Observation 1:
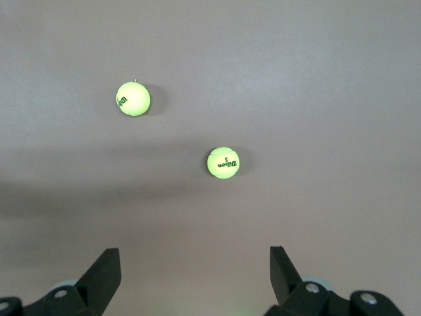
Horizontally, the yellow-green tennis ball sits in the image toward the left.
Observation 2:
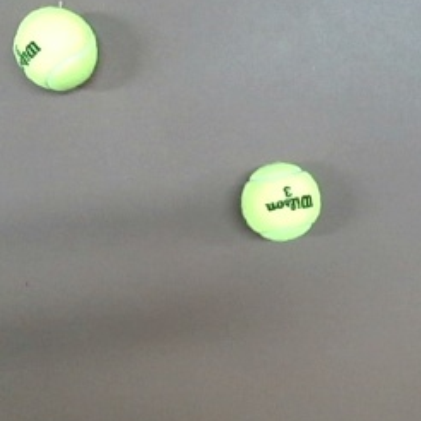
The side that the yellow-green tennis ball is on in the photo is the right.
